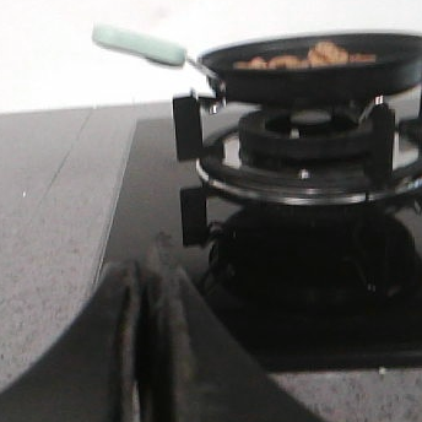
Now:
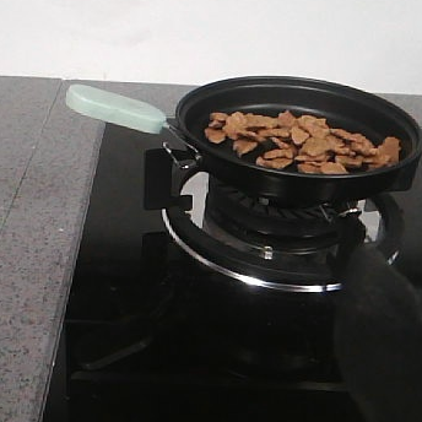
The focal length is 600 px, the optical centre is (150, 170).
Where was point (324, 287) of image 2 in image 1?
[367, 196]
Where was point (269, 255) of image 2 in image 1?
[306, 175]
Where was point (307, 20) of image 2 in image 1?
[319, 18]
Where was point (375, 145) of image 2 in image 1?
hidden
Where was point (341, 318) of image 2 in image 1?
on the gripper
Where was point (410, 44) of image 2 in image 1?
out of view
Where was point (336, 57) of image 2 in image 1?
hidden
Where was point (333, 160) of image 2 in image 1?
hidden
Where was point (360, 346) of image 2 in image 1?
on the gripper
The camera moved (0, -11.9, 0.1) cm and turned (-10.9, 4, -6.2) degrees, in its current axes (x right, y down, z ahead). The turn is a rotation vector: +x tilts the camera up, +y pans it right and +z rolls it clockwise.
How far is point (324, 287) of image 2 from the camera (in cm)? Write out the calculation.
Same point in image 1: (367, 196)
Lens distortion: small
Corrected for the turn = (367, 196) rotated by (10.9, -4, 6.2) degrees = (324, 103)
Parallax in y = 103 - 287 = -184 px
Pixels from centre = 103 - 170 = -67 px
Depth = (focal length · move down - pixels from centre · move ahead) / parallax = (600 · (-11.9) - (-67) · 0.1) / (-184) = (-7140 - (-6.7)) / (-184) = -7133.3 / (-184) = 38.8 cm
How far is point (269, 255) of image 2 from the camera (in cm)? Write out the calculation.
Same point in image 1: (306, 175)
Lens distortion: small
Corrected for the turn = (306, 175) rotated by (10.9, -4, 6.2) degrees = (269, 75)
Parallax in y = 75 - 255 = -180 px
Pixels from centre = 75 - 170 = -95 px
Depth = (focal length · move down - pixels from centre · move ahead) / parallax = (600 · (-11.9) - (-95) · 0.1) / (-180) = (-7140 - (-9.5)) / (-180) = -7130.5 / (-180) = 39.6 cm
